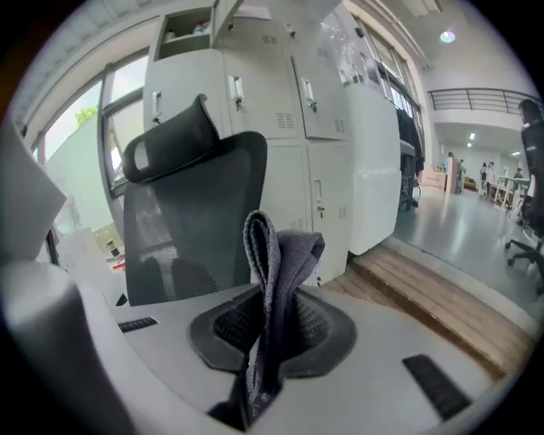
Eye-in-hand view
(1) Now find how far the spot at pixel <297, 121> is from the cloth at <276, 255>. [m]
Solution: The Euclidean distance from the cloth at <276, 255> to the spot at pixel <297, 121> measures 0.576 m.
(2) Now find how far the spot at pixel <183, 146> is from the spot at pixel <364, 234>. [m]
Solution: The Euclidean distance from the spot at pixel <364, 234> to the spot at pixel <183, 146> measures 0.947 m.
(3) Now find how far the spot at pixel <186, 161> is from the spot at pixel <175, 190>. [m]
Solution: The Euclidean distance from the spot at pixel <175, 190> to the spot at pixel <186, 161> measures 0.083 m.
